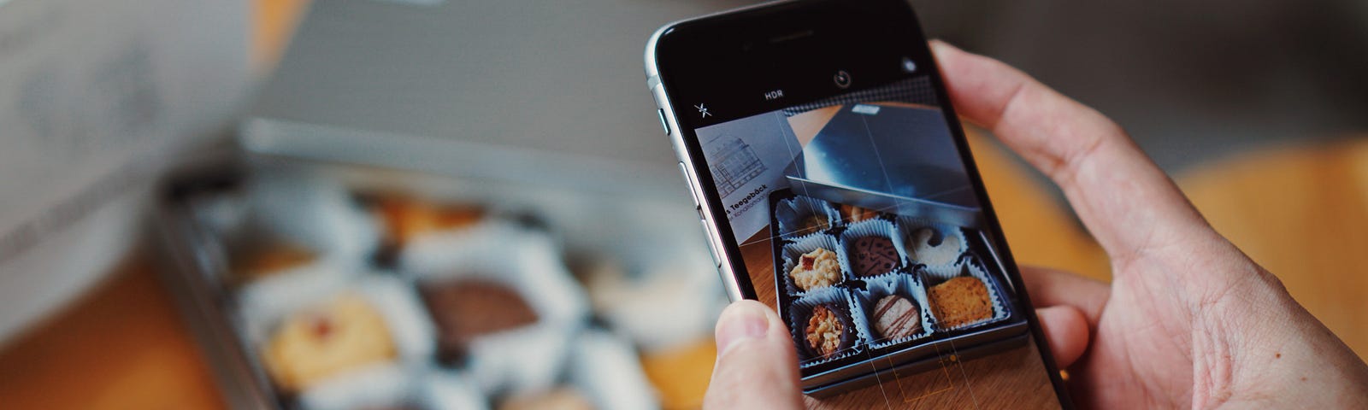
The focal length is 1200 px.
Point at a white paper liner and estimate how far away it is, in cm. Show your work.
Position in the image: (519, 275)
Edge pixels: (457, 231), (560, 369)
Size in the image = sqrt((560 - 457)^2 + (369 - 231)^2) = 172 px
Physical size ≈ 5.0 cm
Distance from the camera = focal length * physical size / size in the image = 1200 * 5.0 / 172 = 34.9 cm
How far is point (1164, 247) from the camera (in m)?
0.285
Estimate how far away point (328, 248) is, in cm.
35.9
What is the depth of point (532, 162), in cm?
34.4
